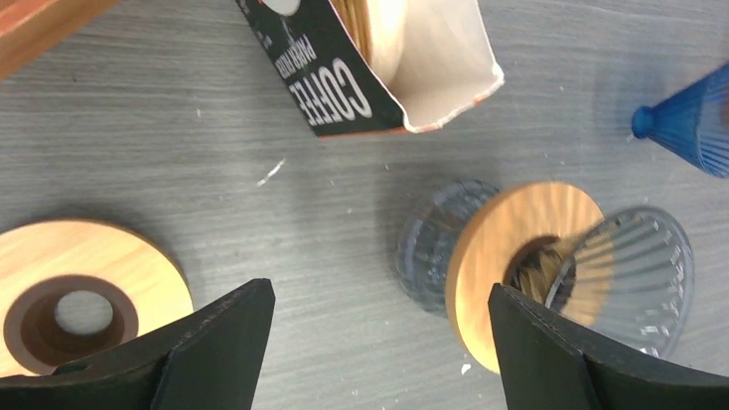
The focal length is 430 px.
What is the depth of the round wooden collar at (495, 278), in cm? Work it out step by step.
Actual span ≈ 10.6 cm
Endpoints: (457, 336), (560, 183)
Span in the image = √((560 - 457)² + (336 - 183)²) = 184 px
Distance = focal length × actual span / span in the image = 430 × 10.6 / 184 = 24.8 cm
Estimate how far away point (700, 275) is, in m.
0.51
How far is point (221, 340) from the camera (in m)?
0.10
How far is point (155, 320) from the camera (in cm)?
24.9
